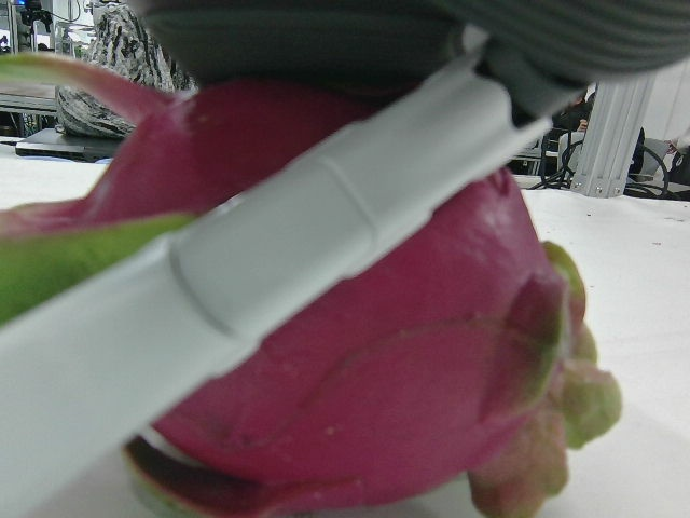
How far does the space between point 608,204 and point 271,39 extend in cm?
65.5

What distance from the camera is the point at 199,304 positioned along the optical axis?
62mm

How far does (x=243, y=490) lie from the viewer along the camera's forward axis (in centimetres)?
9.0

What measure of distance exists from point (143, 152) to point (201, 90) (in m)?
0.016

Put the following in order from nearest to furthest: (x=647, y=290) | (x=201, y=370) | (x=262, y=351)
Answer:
(x=201, y=370) → (x=262, y=351) → (x=647, y=290)

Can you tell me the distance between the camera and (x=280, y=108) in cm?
9.1

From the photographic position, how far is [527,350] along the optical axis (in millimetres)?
90

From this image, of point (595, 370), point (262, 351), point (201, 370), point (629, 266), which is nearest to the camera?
point (201, 370)

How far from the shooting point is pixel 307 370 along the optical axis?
8.8 centimetres

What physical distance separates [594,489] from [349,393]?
92 millimetres

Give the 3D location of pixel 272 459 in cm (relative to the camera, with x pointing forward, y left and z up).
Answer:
(8.7, 1.3, -3.5)

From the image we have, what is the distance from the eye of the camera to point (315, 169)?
6.7 centimetres

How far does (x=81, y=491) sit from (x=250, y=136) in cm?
9.4

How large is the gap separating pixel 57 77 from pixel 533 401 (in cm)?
12.4

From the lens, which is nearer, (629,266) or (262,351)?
(262,351)

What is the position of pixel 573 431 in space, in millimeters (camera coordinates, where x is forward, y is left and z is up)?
(106, -48, -37)

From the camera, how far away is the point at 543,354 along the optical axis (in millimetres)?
89

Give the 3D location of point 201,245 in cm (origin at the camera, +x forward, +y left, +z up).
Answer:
(6.4, 1.9, 0.1)

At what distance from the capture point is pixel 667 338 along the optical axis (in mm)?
248

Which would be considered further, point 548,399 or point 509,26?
point 548,399

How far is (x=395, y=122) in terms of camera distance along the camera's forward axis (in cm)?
7.1

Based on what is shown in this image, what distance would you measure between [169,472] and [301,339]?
42mm

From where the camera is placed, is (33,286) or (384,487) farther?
(384,487)
